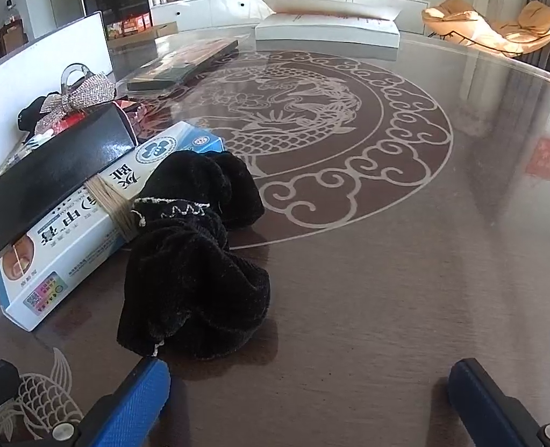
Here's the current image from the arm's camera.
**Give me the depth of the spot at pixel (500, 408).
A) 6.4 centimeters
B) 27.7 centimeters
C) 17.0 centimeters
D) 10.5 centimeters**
A

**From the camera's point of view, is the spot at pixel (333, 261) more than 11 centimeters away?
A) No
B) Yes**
B

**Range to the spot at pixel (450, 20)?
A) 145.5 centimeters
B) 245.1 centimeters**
A

